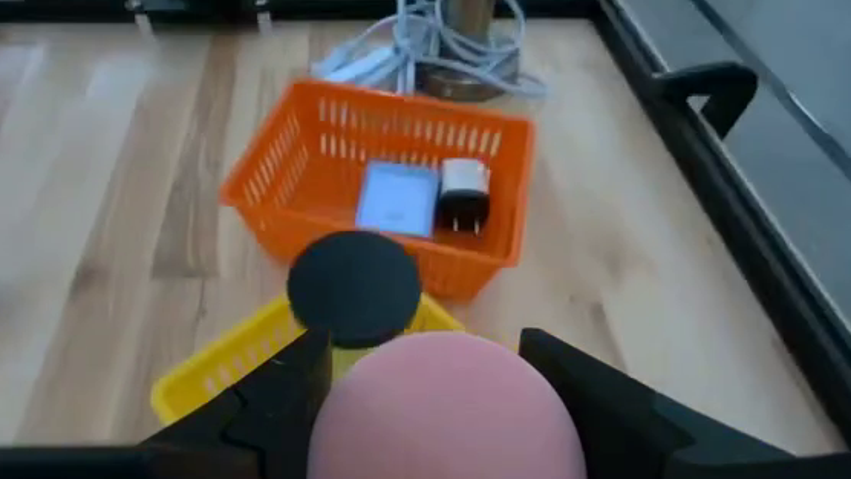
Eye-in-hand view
Prompt: What movement along the gripper's own three axes takes its tips to the yellow basket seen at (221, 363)?
Response: 3.1 inches left, 2.2 inches down, 3.3 inches forward

Prompt: Can you confirm the small black-and-white plug seen at (462, 199) lies to the right of the end effector? Yes or no?
Response: yes

Prompt: Determine if the end effector, advanced 10 inches along its pointing direction, would still be short of the small black-and-white plug seen at (462, 199). Yes or no?
Response: no

